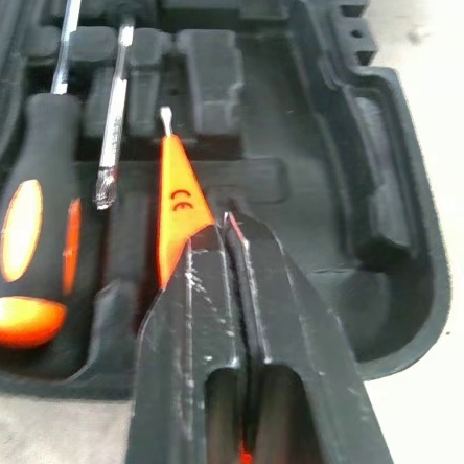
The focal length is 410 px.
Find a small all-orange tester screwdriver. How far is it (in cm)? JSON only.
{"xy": [178, 202], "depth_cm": 10.6}
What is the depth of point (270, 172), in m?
0.138
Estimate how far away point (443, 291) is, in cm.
10.2
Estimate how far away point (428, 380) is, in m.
0.108
